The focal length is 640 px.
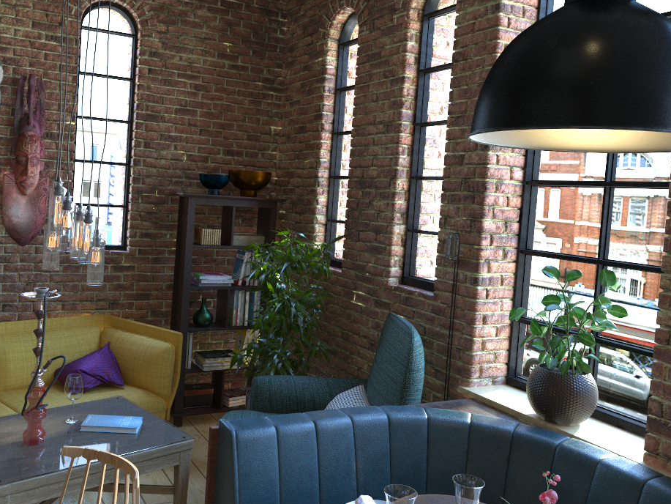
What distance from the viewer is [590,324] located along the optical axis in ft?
9.86

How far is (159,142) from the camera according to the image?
4619 millimetres

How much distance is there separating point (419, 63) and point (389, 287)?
4.31 feet

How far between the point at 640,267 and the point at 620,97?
171cm

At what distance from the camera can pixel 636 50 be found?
4.17 feet

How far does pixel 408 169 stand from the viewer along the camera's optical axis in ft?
12.5

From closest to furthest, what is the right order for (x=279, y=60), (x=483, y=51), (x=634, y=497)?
(x=634, y=497), (x=483, y=51), (x=279, y=60)

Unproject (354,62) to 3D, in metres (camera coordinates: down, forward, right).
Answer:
(-1.30, 4.42, 0.13)

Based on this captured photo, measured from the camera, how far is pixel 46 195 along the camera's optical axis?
423 centimetres

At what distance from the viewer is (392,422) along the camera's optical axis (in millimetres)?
2723

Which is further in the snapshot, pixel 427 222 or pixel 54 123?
pixel 54 123

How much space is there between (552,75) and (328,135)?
3332 mm

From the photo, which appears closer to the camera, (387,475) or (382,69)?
(387,475)

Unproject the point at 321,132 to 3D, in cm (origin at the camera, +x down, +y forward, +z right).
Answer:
(-85, 455, -10)

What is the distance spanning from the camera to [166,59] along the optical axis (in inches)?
181

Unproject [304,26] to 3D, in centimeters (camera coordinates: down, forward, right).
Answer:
(-169, 477, -24)

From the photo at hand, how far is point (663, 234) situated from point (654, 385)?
0.65 m

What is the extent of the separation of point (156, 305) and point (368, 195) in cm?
186

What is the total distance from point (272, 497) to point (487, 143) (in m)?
1.52

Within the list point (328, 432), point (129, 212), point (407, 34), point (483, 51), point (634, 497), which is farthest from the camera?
point (129, 212)

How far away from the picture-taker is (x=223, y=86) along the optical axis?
190 inches

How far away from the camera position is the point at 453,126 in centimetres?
337

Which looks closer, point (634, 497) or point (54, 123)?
point (634, 497)
